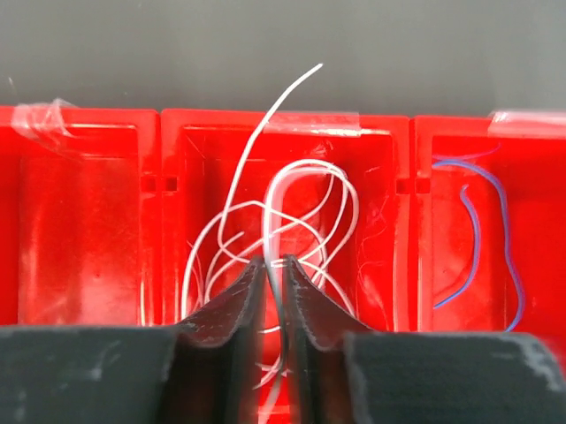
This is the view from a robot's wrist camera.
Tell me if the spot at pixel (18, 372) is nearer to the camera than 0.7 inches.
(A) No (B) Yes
A

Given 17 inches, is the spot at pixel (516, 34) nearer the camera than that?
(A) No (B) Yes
B

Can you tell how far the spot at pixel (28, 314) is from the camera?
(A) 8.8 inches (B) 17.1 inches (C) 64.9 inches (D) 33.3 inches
A

